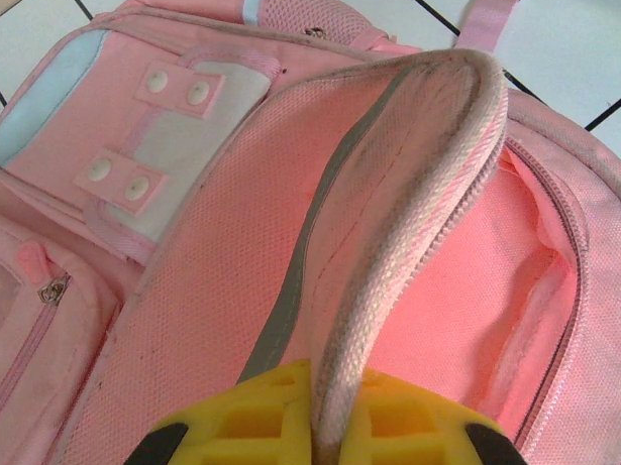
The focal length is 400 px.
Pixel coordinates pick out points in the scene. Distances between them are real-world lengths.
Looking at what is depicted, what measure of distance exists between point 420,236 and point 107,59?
0.882 ft

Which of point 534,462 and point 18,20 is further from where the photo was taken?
point 18,20

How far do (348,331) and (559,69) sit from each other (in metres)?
0.281

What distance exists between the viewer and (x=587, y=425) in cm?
17.1

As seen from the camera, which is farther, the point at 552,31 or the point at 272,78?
the point at 552,31

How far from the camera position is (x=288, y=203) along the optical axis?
173 millimetres

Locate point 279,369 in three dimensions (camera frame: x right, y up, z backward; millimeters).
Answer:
(-7, -29, -85)

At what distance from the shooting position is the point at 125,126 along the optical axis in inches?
9.53

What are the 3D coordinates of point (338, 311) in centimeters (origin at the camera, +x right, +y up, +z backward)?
(0.5, -1.4, -7.0)

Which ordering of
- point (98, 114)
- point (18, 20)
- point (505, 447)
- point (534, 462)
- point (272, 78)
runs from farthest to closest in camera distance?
point (18, 20) → point (98, 114) → point (272, 78) → point (534, 462) → point (505, 447)

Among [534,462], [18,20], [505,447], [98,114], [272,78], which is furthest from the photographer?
[18,20]

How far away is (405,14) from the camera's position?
29.1 cm

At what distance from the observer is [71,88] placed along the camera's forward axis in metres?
0.260

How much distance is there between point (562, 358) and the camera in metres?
0.173

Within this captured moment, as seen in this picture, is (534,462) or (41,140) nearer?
(534,462)

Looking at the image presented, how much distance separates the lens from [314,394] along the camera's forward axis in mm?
68

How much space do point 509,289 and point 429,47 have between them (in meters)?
0.179

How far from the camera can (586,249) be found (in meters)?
0.180

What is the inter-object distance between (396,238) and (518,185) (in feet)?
0.534

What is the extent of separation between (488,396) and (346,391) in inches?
5.85

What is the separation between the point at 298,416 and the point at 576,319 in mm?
163

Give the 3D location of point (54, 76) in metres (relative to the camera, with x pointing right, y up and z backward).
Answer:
(-0.166, 0.101, -0.258)

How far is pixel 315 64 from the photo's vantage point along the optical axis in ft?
0.691
